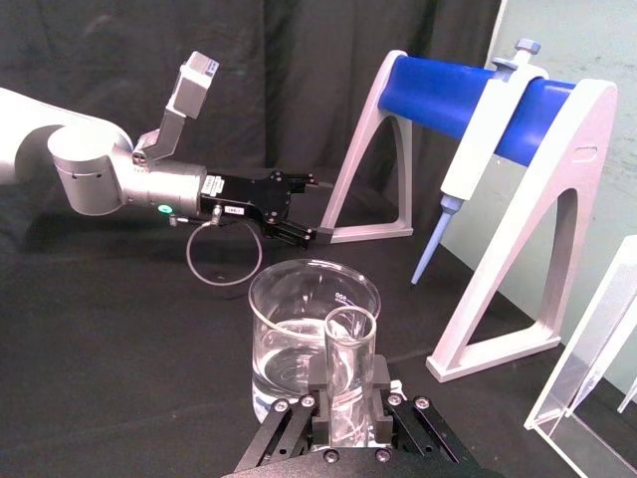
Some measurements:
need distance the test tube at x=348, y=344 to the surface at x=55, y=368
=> about 13.9 in
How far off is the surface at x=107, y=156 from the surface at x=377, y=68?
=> about 25.5 in
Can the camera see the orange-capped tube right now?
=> nope
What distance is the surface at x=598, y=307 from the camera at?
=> about 10.9 in
